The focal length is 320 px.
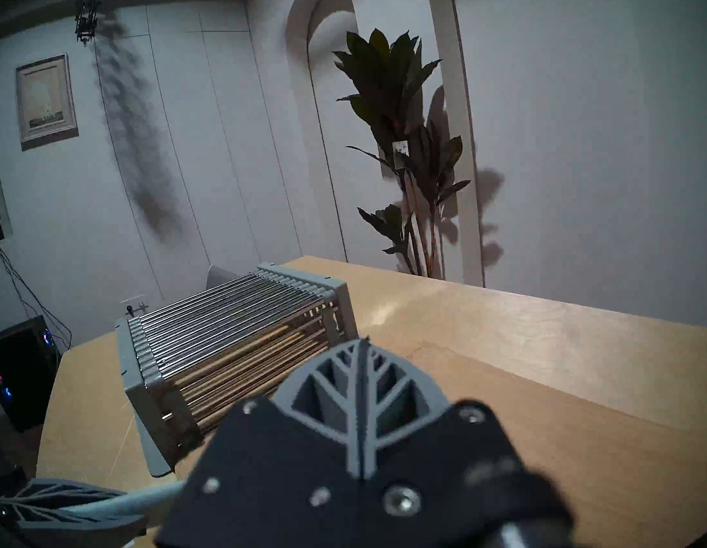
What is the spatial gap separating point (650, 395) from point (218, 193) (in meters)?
2.597

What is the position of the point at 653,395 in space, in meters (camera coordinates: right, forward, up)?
(0.245, 0.209, -0.102)

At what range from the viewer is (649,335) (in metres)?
0.273

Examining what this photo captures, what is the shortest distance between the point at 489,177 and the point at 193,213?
2022 mm

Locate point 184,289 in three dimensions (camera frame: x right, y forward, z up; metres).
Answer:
(-1.275, 2.317, -0.129)

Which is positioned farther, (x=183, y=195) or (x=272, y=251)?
(x=272, y=251)

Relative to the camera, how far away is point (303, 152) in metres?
2.346

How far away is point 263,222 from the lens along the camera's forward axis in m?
2.607

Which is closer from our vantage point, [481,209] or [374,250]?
[481,209]

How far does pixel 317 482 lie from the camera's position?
0.186ft

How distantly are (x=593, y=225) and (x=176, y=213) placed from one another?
2521 mm

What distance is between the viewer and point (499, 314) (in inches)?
15.32

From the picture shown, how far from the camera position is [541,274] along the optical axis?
147.9 cm

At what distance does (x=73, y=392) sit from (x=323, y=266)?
0.517 m

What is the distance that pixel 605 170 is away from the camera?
1.097 metres

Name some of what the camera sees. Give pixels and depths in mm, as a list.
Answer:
- rack [229,340]: 291 mm

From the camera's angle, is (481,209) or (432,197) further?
(481,209)

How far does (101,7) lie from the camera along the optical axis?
159.5 centimetres
